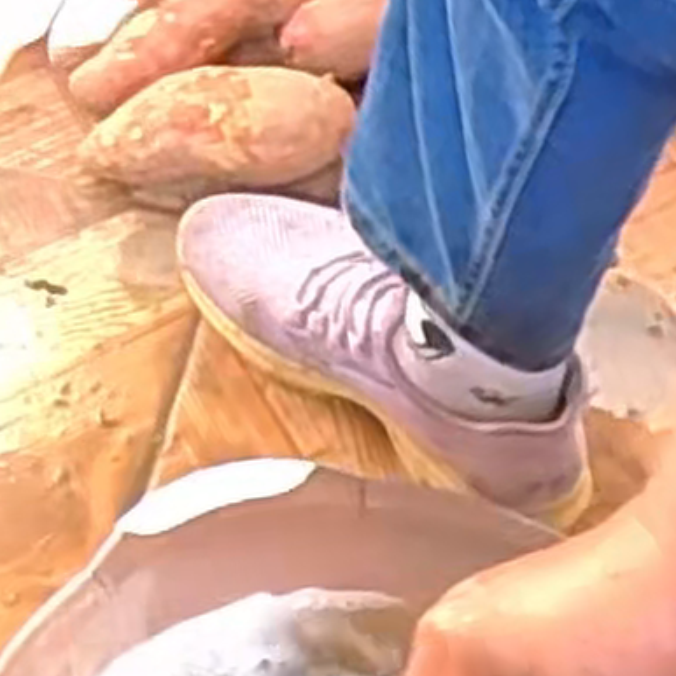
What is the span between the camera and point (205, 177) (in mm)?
797

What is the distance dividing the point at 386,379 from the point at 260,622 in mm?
134

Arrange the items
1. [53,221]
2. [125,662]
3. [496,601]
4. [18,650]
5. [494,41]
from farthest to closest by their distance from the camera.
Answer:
[53,221]
[125,662]
[18,650]
[494,41]
[496,601]

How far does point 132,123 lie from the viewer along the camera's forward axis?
78.2cm

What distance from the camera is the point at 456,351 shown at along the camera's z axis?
0.638m

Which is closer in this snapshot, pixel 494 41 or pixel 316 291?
pixel 494 41

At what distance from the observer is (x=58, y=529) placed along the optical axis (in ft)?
2.329

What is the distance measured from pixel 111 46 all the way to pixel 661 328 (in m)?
0.351

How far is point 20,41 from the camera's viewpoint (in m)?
0.859

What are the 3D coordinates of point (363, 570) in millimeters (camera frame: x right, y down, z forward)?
(11, 103, 622)

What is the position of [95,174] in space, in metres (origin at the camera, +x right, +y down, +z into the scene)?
(-0.141, -0.095, 0.807)

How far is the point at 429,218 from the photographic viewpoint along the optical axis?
591 mm

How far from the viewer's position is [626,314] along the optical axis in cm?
80.4

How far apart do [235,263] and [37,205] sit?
0.144 m

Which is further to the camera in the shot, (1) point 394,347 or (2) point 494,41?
(1) point 394,347

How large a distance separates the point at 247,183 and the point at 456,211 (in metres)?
0.236

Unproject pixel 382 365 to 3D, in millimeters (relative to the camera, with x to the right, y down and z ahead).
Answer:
(21, 13, 678)

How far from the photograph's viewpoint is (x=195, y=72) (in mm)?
776

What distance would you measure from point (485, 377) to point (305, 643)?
146 millimetres

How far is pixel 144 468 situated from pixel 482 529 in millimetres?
214

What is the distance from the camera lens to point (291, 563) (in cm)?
61.1

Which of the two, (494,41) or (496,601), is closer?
(496,601)

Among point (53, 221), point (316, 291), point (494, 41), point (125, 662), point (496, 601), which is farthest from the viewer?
point (53, 221)
